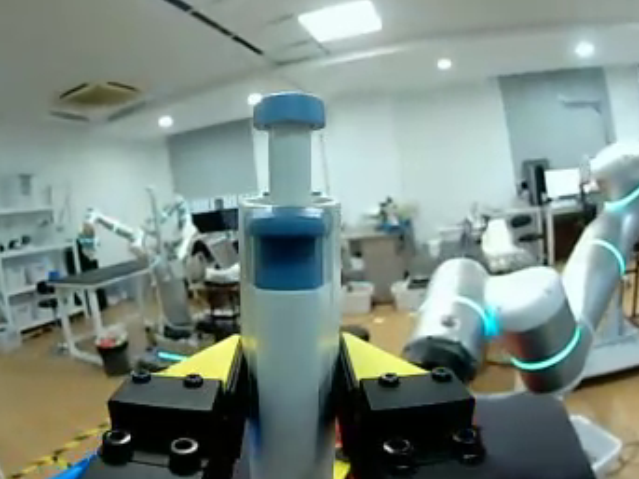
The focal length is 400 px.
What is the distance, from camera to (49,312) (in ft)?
12.308

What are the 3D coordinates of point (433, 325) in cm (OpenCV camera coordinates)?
(13.3, 10.2, 44.4)

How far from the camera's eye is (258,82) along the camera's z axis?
158.80 inches

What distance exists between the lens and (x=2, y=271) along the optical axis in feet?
10.581

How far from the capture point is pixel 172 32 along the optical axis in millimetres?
2610

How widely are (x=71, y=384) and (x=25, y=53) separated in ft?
8.612

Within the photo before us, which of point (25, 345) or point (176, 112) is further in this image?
point (176, 112)

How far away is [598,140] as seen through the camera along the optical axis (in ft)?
14.642

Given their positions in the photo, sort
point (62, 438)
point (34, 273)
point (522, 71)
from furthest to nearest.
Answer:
point (522, 71), point (34, 273), point (62, 438)

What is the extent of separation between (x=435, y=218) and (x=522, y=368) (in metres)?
4.900

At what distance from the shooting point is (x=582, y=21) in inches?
114.44

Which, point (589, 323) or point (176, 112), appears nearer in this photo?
point (589, 323)

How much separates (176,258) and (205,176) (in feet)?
10.112

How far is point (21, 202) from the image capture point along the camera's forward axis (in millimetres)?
3684

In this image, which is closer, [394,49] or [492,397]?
[492,397]

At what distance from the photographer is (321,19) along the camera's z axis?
2752 mm

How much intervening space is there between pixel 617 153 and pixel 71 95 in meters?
4.459

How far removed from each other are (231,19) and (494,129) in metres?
3.770

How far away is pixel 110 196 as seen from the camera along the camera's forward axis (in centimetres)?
511.5

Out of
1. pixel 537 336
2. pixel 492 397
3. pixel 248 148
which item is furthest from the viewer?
pixel 248 148

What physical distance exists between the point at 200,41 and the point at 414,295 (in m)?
2.993

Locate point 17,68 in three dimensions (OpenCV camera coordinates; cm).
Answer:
(-254.6, -138.0, 238.8)

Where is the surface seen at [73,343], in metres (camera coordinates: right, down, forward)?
(-2.164, 1.011, 2.983)
